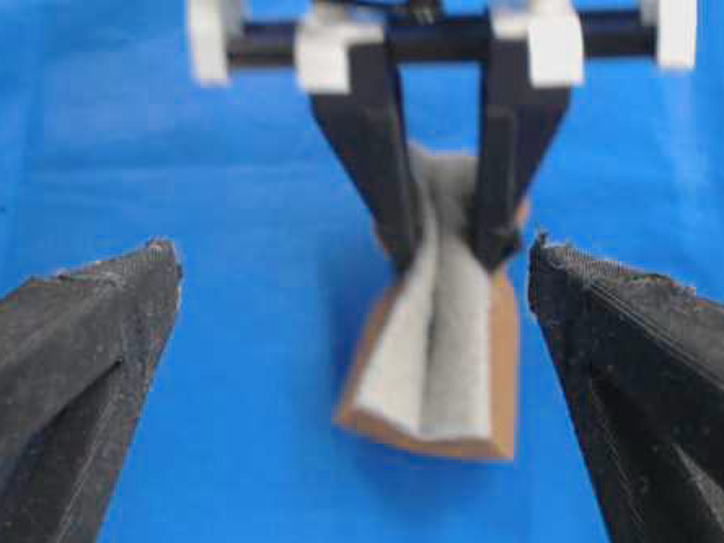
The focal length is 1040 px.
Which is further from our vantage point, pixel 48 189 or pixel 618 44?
pixel 48 189

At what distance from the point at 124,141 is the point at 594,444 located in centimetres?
31.4

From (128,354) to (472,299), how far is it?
0.18 meters

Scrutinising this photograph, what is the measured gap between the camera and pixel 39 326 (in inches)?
4.63

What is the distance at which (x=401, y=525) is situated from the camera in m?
0.35

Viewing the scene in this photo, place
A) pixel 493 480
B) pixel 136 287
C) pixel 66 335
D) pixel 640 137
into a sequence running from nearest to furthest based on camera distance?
pixel 66 335 → pixel 136 287 → pixel 493 480 → pixel 640 137

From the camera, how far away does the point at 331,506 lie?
351 mm

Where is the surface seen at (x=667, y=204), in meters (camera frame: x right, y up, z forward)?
(0.112, 0.025, 0.383)

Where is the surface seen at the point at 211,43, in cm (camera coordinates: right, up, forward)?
(-4.2, 6.4, 28.9)

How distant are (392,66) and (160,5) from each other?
0.19 meters

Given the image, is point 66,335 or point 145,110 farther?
point 145,110

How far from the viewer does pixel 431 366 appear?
1.025ft

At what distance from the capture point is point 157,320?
15.5 cm

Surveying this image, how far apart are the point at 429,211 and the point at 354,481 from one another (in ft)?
0.32

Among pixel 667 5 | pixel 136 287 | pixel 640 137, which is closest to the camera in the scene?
pixel 136 287

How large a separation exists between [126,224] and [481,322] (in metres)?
0.16

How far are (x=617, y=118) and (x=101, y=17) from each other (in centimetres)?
22.0

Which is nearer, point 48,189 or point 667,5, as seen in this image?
point 667,5

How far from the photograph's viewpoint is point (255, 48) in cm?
29.0

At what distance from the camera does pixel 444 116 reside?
15.98 inches

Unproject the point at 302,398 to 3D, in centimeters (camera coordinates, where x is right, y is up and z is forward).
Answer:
(-2.1, -4.5, 36.6)

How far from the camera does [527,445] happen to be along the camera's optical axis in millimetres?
353

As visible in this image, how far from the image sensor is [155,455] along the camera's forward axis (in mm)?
363
